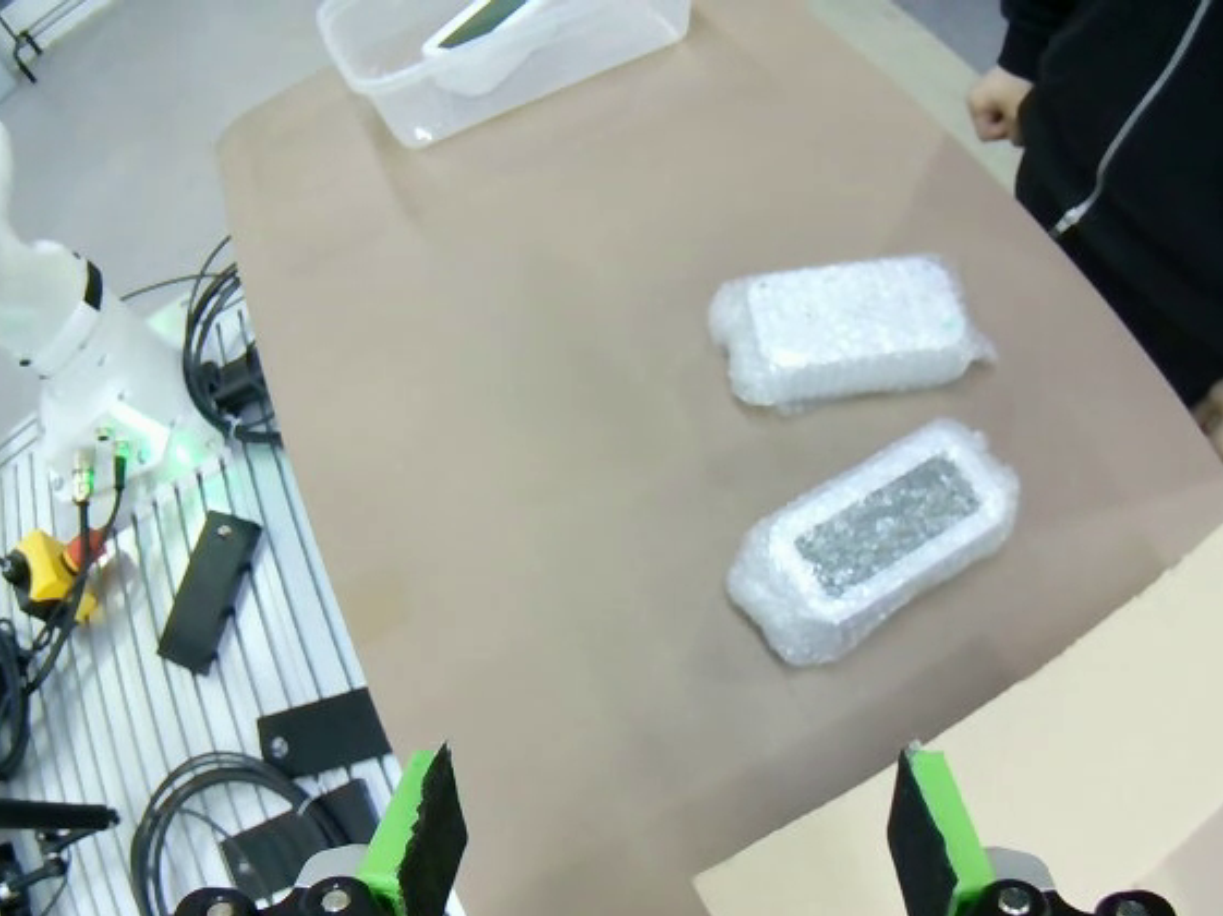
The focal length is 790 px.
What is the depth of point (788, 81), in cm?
61.5
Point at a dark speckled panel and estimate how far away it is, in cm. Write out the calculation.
Location: (881, 535)
Edge pixels: (870, 494), (906, 554)
Size in pixels = sqrt((906 - 870)^2 + (554 - 494)^2) = 70 px
True size ≈ 3.9 cm
Distance = focal length * true size / size in pixels = 790 * 3.9 / 70 = 44.0 cm
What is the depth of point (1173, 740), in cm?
30.7
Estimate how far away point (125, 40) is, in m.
2.410
